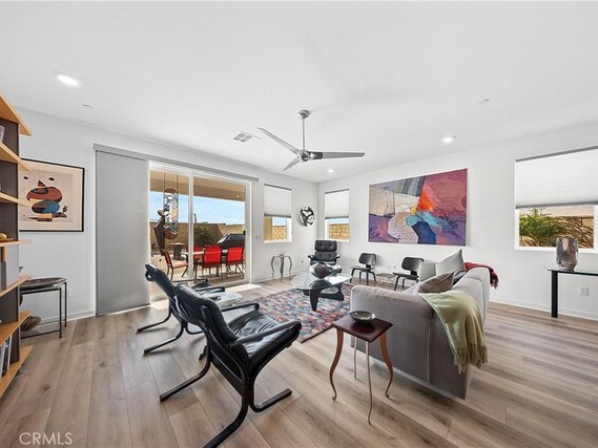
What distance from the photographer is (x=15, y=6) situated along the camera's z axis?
170 cm

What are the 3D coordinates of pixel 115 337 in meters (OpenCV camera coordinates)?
(-2.15, 1.34, 2.86)

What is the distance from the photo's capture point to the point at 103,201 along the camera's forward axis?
3.62 metres

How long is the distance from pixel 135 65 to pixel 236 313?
3227 millimetres

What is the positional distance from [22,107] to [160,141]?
145cm

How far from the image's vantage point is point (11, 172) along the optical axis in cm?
208

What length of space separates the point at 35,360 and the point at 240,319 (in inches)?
80.7

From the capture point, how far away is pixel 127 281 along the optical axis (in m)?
3.80

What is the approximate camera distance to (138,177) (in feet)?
12.9

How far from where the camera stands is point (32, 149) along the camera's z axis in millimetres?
3175

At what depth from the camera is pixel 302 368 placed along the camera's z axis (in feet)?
7.02

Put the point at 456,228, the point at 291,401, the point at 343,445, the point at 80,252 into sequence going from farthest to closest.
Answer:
the point at 456,228 > the point at 80,252 > the point at 291,401 > the point at 343,445

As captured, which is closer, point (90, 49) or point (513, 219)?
point (90, 49)

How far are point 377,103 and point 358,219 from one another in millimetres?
3591

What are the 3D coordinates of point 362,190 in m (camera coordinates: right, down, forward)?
(1.69, -0.88, 5.86)

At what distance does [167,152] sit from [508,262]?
20.4ft

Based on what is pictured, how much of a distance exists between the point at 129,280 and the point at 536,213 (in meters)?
6.66

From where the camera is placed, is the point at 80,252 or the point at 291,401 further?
the point at 80,252

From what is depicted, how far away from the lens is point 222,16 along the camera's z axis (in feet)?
5.52

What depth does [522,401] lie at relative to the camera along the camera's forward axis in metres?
1.59

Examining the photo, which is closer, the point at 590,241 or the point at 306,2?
the point at 306,2

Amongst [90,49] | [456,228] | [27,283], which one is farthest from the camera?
[456,228]

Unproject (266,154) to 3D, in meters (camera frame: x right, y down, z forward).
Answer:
(-0.61, -1.37, 4.57)
